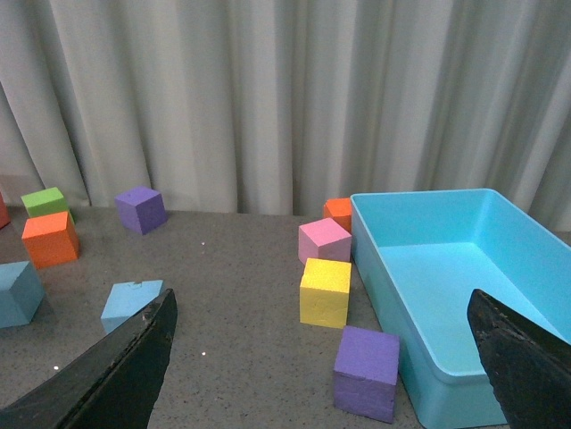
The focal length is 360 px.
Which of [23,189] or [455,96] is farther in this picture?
[23,189]

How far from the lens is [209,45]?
557mm

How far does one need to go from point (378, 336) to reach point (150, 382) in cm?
31.5

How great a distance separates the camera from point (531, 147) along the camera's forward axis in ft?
2.02

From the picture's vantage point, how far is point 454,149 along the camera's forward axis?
26.76 inches

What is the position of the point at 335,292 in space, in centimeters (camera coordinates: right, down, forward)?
(5.8, 8.7, 41.8)

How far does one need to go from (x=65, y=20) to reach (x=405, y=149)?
58.4cm

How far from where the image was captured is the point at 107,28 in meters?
0.54

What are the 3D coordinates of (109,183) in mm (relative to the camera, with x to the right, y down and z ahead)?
(-342, -68, 685)

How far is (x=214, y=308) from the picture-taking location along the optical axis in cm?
47.9

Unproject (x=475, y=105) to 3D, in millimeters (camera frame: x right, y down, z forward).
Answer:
(334, -200, 620)

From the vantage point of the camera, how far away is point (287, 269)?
21.70 inches

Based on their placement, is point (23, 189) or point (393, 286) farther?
point (23, 189)

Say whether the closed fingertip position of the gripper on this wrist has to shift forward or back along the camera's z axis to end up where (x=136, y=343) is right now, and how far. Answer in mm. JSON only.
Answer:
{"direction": "back", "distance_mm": 24}

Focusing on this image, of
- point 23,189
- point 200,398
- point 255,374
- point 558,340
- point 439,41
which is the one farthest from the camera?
point 23,189

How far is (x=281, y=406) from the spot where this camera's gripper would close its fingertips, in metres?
0.31

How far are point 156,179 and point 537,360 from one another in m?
0.71

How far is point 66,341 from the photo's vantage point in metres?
0.43

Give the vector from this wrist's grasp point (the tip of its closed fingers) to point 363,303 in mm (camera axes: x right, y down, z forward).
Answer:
(98, 93, 384)

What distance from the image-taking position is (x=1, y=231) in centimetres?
65.1

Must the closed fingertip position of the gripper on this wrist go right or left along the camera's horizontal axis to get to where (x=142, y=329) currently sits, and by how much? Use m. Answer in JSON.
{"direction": "left", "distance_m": 0.041}

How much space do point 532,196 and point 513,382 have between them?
2.278ft

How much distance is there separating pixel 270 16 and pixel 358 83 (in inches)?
7.01

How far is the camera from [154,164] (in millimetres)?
689

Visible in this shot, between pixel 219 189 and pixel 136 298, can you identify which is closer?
pixel 136 298

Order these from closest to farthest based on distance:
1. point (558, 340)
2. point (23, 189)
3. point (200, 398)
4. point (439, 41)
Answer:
point (558, 340)
point (200, 398)
point (439, 41)
point (23, 189)

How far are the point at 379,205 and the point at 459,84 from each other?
0.900 feet
